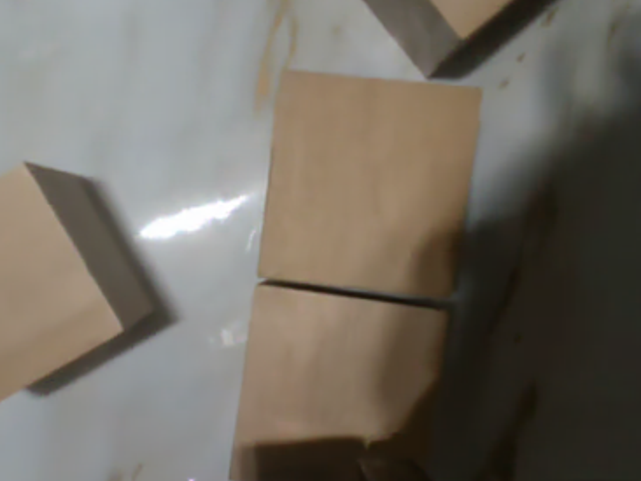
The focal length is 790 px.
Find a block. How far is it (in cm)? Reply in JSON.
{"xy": [373, 149], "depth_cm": 22.8}
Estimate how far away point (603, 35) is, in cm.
27.8
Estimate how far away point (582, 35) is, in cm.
27.9
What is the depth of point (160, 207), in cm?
29.2
